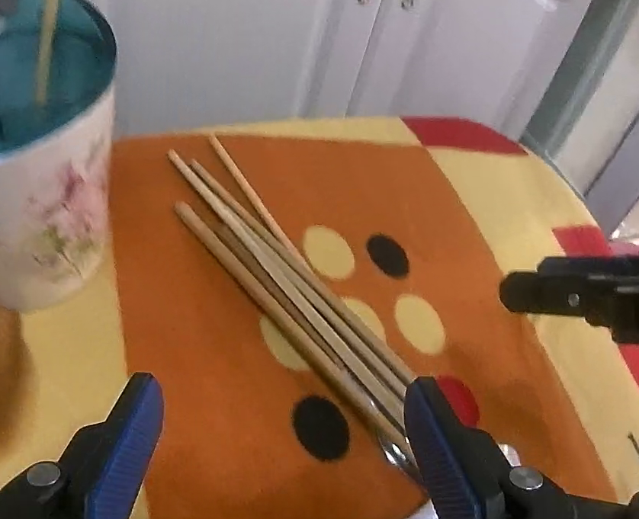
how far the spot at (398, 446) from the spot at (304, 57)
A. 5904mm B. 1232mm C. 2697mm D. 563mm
D.
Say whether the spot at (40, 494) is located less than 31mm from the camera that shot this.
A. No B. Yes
A.
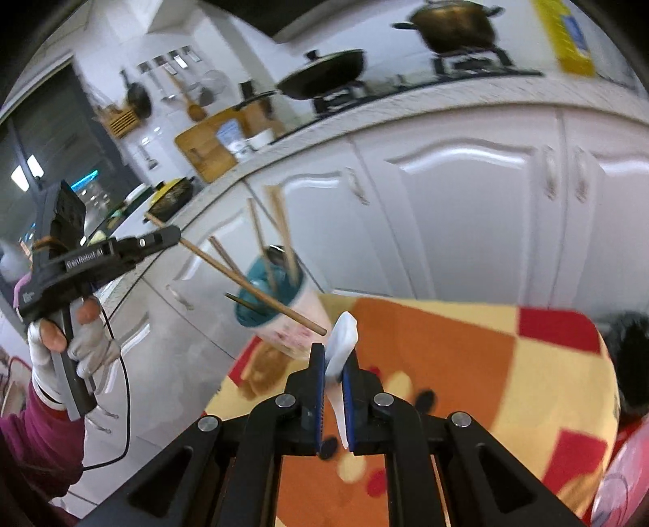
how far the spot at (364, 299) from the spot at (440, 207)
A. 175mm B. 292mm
B.
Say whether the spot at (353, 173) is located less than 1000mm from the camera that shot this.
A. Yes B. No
A.
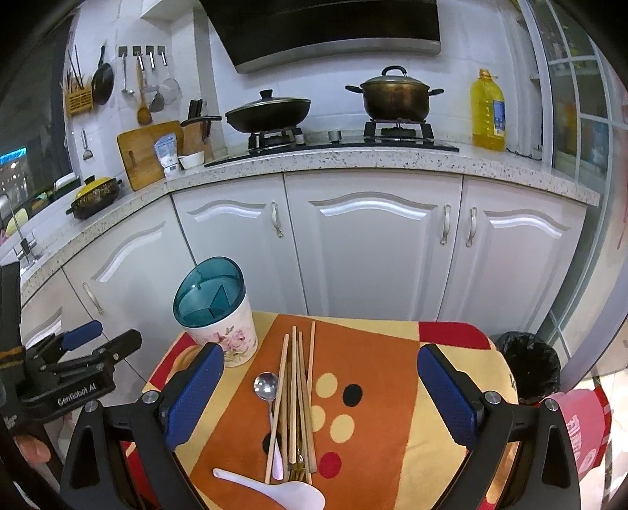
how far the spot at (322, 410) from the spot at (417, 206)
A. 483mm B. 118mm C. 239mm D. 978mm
A.
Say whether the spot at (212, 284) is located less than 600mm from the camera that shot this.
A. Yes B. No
A.
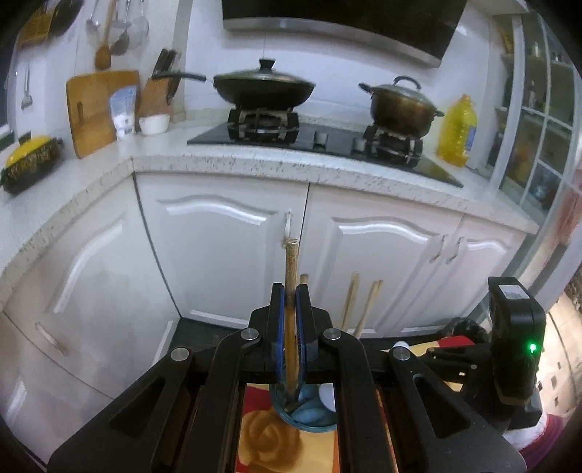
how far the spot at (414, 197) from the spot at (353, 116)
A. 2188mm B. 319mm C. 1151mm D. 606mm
D.
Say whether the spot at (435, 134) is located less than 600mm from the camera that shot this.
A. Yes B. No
B.
